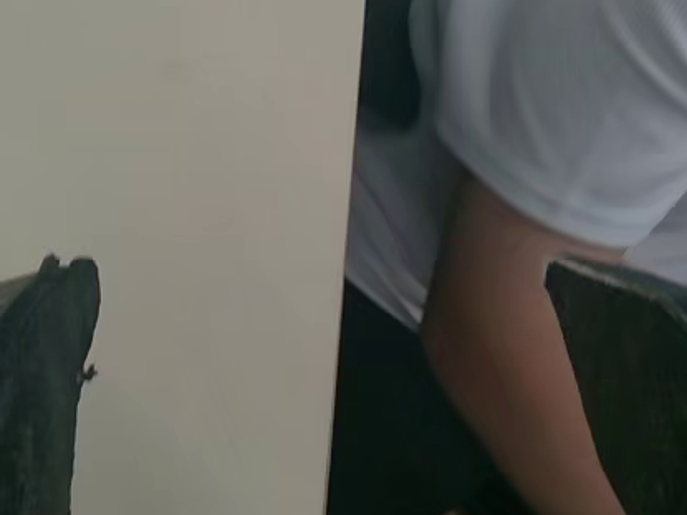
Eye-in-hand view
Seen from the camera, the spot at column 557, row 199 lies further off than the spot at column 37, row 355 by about 25.0 cm.
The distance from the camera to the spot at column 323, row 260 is 21.8 cm.
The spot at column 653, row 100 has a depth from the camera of 29.8 cm.
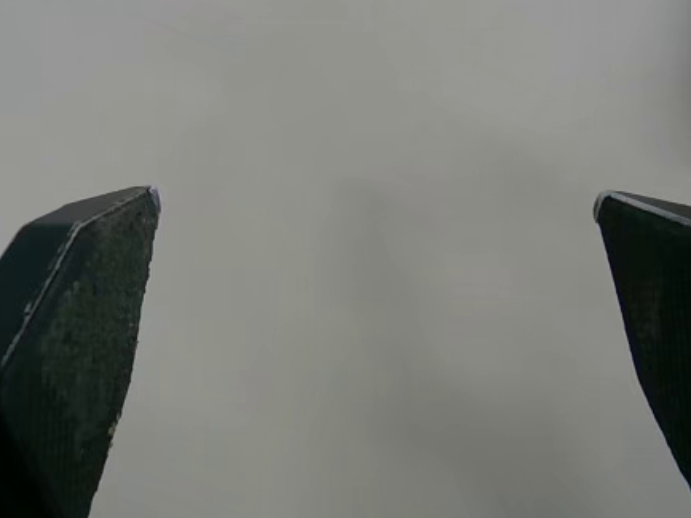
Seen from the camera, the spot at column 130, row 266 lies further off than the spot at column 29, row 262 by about 2.0 cm.
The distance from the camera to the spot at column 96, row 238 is 7.4 cm.
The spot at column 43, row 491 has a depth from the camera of 6.3 cm.
